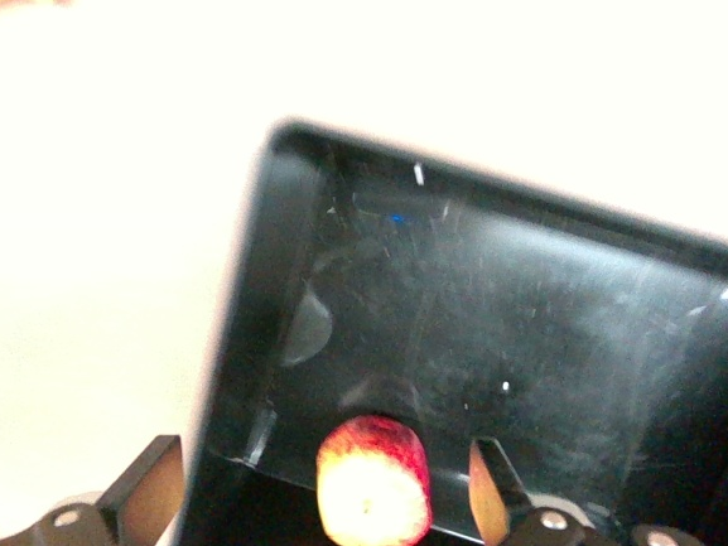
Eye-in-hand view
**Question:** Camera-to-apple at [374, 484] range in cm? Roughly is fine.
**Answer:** 27 cm

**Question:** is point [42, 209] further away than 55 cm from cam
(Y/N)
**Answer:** N

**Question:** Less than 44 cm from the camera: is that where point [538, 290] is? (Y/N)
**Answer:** Y

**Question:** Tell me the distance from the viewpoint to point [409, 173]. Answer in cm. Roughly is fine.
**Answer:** 30 cm

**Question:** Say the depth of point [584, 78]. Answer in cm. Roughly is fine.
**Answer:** 28 cm

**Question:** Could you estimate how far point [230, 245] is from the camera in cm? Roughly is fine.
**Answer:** 32 cm

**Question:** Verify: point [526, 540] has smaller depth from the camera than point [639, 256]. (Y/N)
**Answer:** Y

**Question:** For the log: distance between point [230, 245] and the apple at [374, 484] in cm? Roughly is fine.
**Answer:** 17 cm

